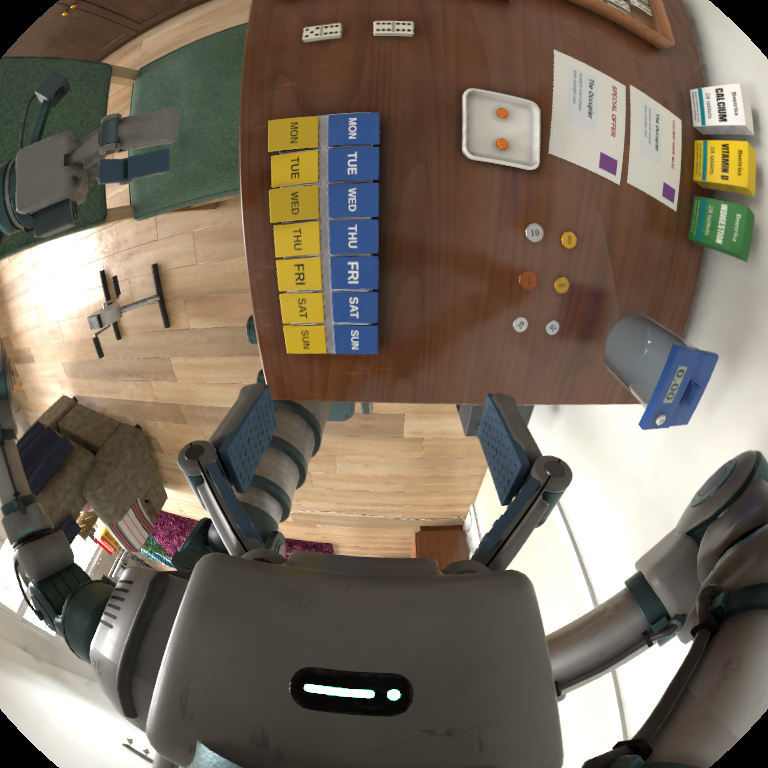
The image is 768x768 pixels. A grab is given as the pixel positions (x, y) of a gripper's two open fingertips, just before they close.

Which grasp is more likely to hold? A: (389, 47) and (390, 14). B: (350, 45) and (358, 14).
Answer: A

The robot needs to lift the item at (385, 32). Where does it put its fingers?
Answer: [[392, 42], [393, 18]]

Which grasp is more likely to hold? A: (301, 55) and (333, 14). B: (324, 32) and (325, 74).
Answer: A

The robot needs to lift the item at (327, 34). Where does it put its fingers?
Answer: [[322, 46], [323, 22]]

